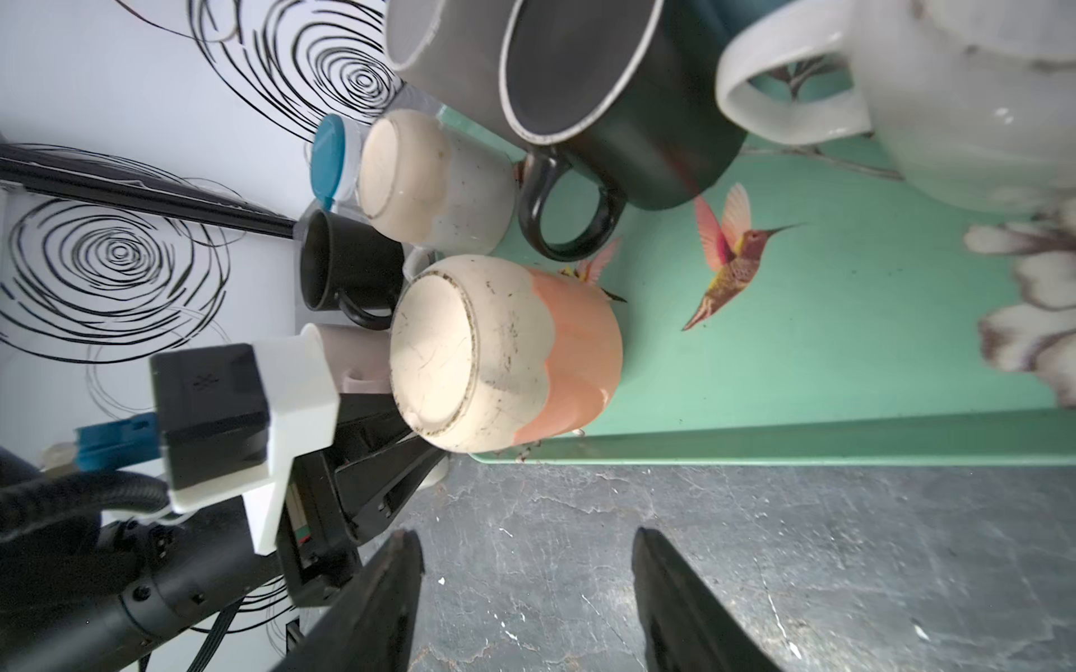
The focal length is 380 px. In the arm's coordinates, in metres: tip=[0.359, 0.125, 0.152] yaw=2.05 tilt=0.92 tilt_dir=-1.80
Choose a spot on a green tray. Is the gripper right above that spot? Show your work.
Green tray: pixel (835, 369)
Going straight down, the gripper lands at: (703, 458)
Gap right in the picture ≈ 0.051 m
Gap up in the picture ≈ 0.040 m
Picture right, in the arm's axes = (cos(yaw), sin(yaw)) = (cos(2.05), sin(2.05)) = (-0.461, 0.887)
Picture up, in the arm's axes = (-sin(yaw), cos(yaw)) = (-0.887, -0.461)
Move = gap right × picture right + gap up × picture up = 0.051 × (-0.461, 0.887) + 0.040 × (-0.887, -0.461) = (-0.059, 0.027) m
New position = tip + move = (0.359, 0.125) + (-0.059, 0.027) = (0.300, 0.152) m
Length of the move = √((-0.059)² + 0.027²) = 0.065 m
Lined up (within 0.02 m)? 0.065 ≥ 0.02, so no
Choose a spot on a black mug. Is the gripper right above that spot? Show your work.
Black mug: pixel (607, 66)
Going straight down, the gripper lands at: (703, 458)
Gap right in the picture ≈ 0.004 m
Gap up in the picture ≈ 0.139 m
Picture right, in the arm's axes = (cos(yaw), sin(yaw)) = (cos(2.05), sin(2.05)) = (-0.461, 0.887)
Picture up, in the arm's axes = (-sin(yaw), cos(yaw)) = (-0.887, -0.461)
Move = gap right × picture right + gap up × picture up = 0.004 × (-0.461, 0.887) + 0.139 × (-0.887, -0.461) = (-0.125, -0.061) m
New position = tip + move = (0.359, 0.125) + (-0.125, -0.061) = (0.234, 0.064) m
Length of the move = √((-0.125)² + (-0.061)²) = 0.139 m
Lined up (within 0.02 m)? 0.139 ≥ 0.02, so no
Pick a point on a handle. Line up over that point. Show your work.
Handle: pixel (805, 31)
Going straight down, the gripper lands at: (703, 458)
Gap right in the picture ≈ 0.056 m
Gap up in the picture ≈ 0.129 m
Picture right, in the arm's axes = (cos(yaw), sin(yaw)) = (cos(2.05), sin(2.05)) = (-0.461, 0.887)
Picture up, in the arm's axes = (-sin(yaw), cos(yaw)) = (-0.887, -0.461)
Move = gap right × picture right + gap up × picture up = 0.056 × (-0.461, 0.887) + 0.129 × (-0.887, -0.461) = (-0.140, -0.010) m
New position = tip + move = (0.359, 0.125) + (-0.140, -0.010) = (0.219, 0.115) m
Length of the move = √((-0.140)² + (-0.010)²) = 0.140 m
Lined up before the move (within 0.02 m)? 0.140 ≥ 0.02, so no
